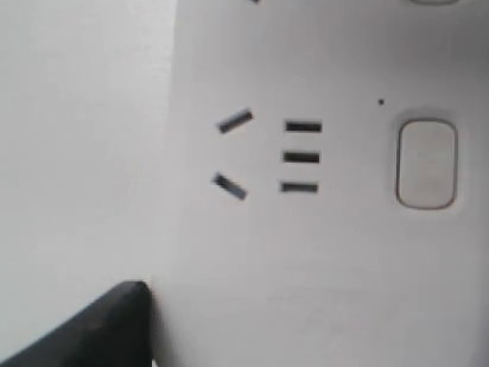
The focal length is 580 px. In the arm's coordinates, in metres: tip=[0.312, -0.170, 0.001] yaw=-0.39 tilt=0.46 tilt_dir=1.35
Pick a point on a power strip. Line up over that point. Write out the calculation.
Power strip: pixel (329, 282)
Going straight down, the gripper lands at: (328, 345)
Error right in the image ≈ 0.001 m
Error up in the image ≈ 0.013 m
Image right, in the arm's axes = (cos(yaw), sin(yaw)) = (cos(-0.39), sin(-0.39)) = (0.925, -0.380)
Image up, in the arm's axes = (-sin(yaw), cos(yaw)) = (0.380, 0.925)
Move = error right × image right + error up × image up = 0.001 × (0.925, -0.380) + 0.013 × (0.380, 0.925) = (0.006, 0.012) m
New position = tip + move = (0.312, -0.170) + (0.006, 0.012) = (0.318, -0.158) m
Length of the move = √(0.006² + 0.012²) = 0.013 m
Lined up to begin with (within 0.02 m)? 0.013 < 0.02, so yes
